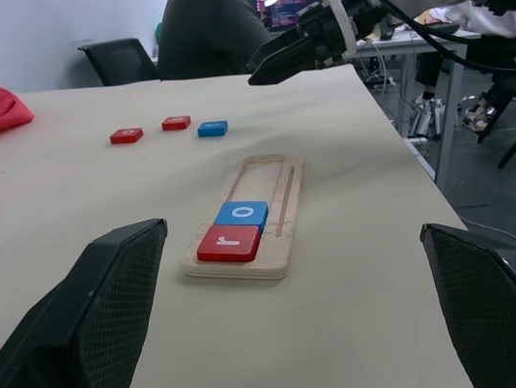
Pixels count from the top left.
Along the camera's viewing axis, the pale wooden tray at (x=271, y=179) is 29 centimeters out.
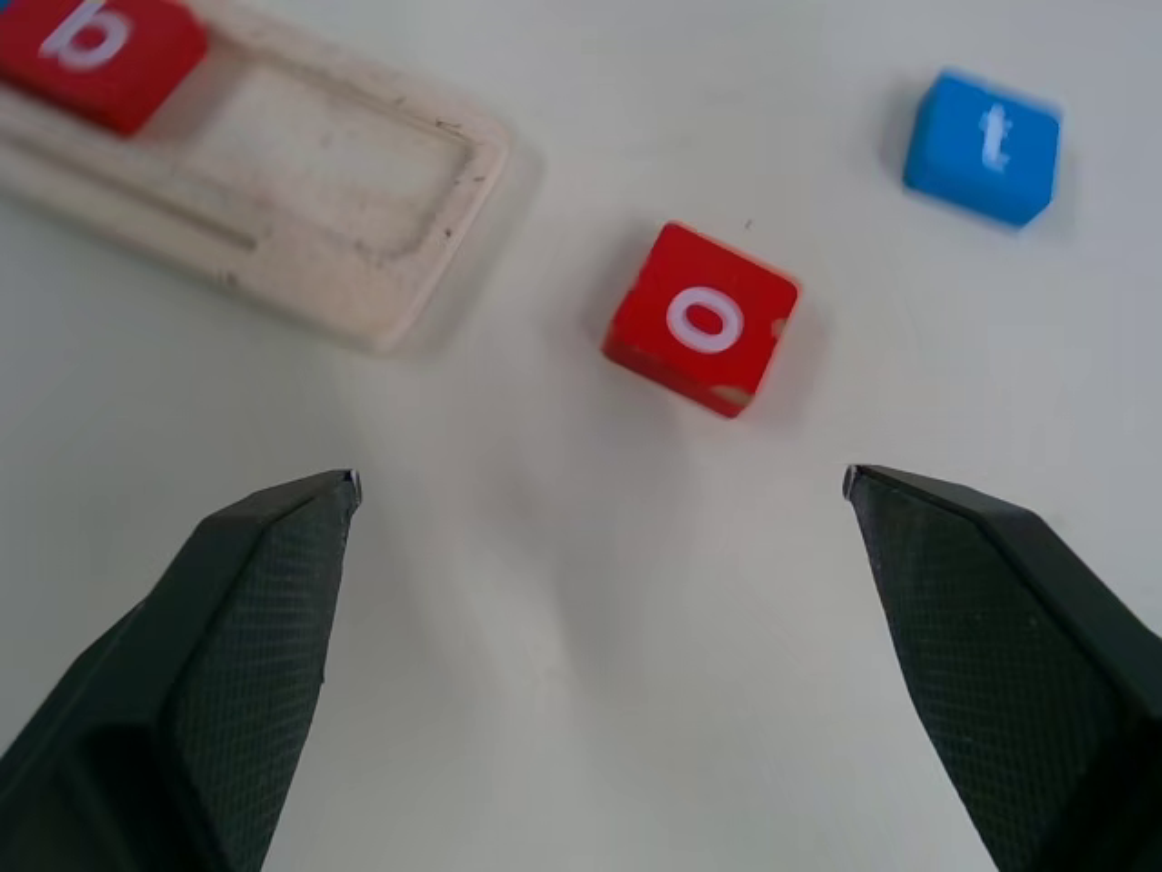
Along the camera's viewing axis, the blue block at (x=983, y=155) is 16 centimeters out.
